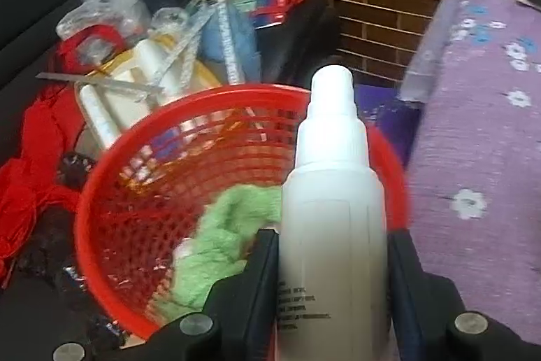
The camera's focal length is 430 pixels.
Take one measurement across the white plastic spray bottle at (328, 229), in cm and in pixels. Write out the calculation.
Actual size ≈ 2.7 cm
Edge pixels: (280, 229), (385, 229)
Apparent size = 385 − 280 = 105 px
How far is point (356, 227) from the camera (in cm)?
10.7
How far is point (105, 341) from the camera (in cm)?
48.6
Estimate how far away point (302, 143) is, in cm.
12.9
